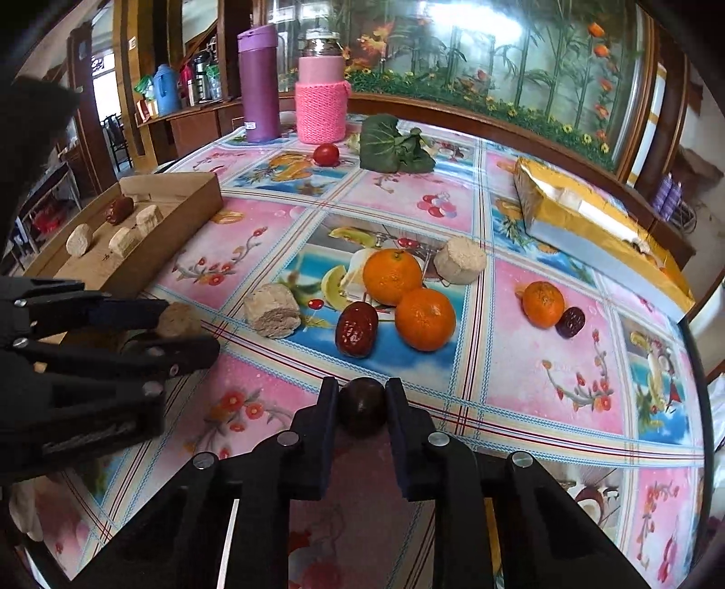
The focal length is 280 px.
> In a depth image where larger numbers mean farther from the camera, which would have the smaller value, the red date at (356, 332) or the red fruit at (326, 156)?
The red date
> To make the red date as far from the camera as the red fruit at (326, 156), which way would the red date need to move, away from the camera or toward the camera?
Away from the camera
